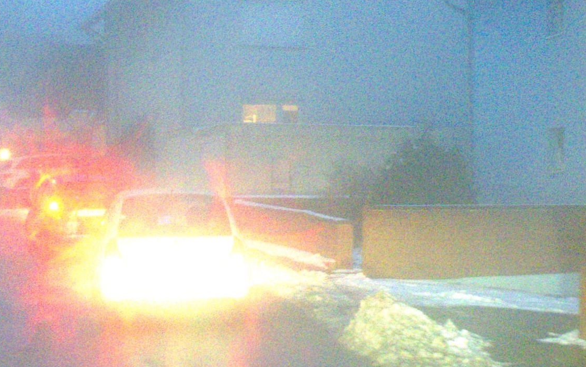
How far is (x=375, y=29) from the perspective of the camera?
4963 cm

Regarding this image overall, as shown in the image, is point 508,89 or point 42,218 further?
point 508,89

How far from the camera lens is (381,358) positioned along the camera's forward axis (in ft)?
50.1

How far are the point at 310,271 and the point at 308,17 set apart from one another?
24202mm

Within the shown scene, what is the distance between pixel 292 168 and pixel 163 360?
22789 mm

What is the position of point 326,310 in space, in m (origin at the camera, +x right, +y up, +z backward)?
(0.37, -1.38, -19.67)

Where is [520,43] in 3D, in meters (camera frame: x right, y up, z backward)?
(4.98, 3.05, -39.24)

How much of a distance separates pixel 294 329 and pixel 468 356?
139 inches

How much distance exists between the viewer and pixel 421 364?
14.4 metres

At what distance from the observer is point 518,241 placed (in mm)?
25879

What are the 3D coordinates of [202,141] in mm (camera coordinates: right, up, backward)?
(-2217, 1025, -43776)

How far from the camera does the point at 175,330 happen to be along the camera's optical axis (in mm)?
17851

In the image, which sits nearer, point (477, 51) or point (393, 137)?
point (393, 137)

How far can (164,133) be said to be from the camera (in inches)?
1917

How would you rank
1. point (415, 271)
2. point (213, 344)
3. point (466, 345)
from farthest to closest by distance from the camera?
point (415, 271) > point (213, 344) > point (466, 345)

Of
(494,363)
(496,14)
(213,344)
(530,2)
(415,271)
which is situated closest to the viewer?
(494,363)

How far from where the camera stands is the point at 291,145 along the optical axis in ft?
133

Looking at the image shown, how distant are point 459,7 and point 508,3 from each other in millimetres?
10022

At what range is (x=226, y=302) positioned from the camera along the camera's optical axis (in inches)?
703

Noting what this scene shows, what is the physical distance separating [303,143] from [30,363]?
85.2ft

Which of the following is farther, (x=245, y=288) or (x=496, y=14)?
(x=496, y=14)

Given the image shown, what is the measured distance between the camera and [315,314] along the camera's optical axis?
64.5ft

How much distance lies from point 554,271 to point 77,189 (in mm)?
9289
